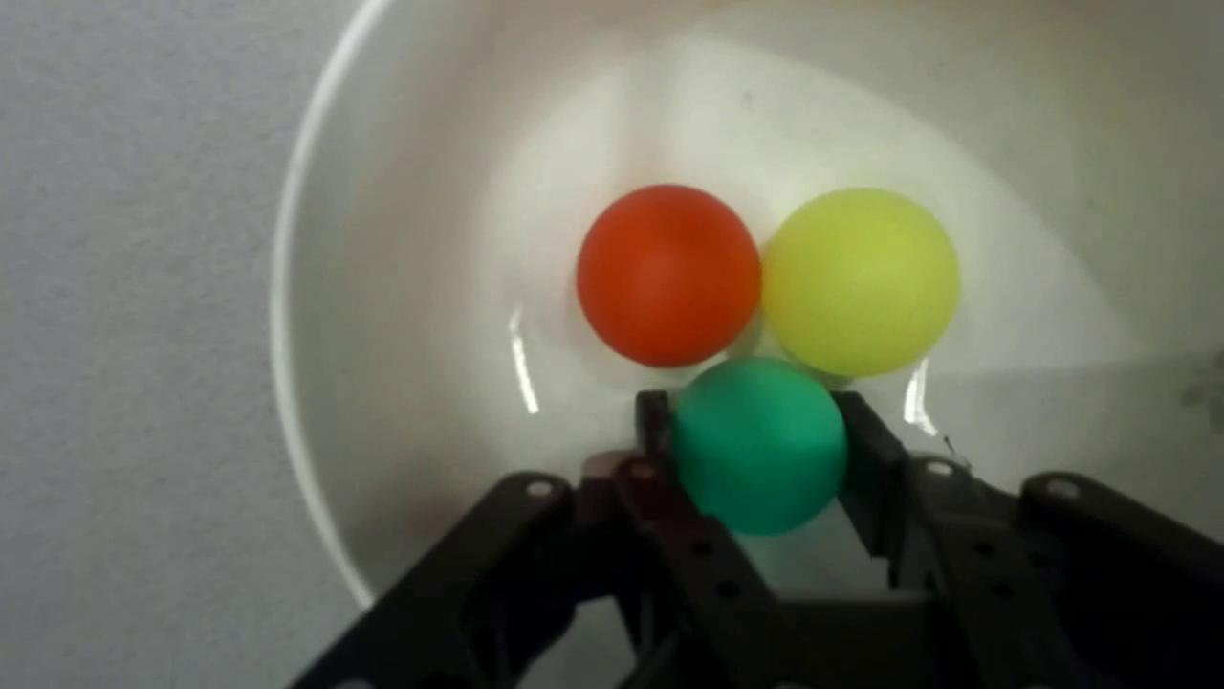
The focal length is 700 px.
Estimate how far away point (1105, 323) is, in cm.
14.6
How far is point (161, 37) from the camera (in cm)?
18.6
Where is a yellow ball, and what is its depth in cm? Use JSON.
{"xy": [862, 282], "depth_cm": 13.8}
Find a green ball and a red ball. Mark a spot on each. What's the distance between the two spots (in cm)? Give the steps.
Green ball: pixel (760, 449), depth ≈ 14.1 cm
Red ball: pixel (669, 277), depth ≈ 14.4 cm
Offset in the image plane ≈ 3.9 cm
Depth offset = 14.4 - 14.1 = 0.3 cm
Total distance = sqrt(offset in the image plane^2 + depth offset^2) = sqrt(3.9^2 + 0.3^2) = 3.9 cm
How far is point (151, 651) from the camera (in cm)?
22.9
